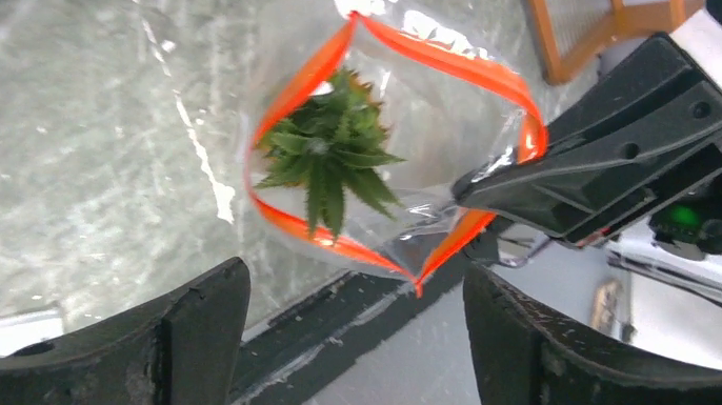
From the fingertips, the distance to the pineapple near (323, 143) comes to 7.9cm.
